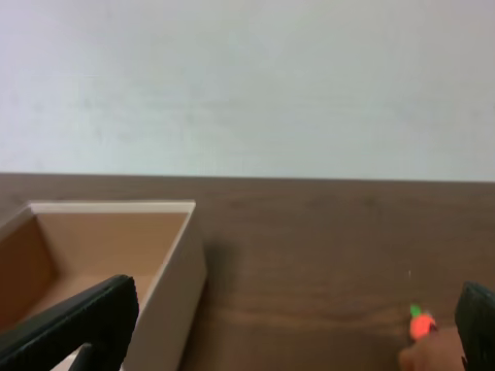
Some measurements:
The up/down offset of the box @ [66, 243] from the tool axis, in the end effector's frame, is 14.6 cm down.
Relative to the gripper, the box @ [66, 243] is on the left.
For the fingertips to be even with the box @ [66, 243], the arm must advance 24.0 cm.
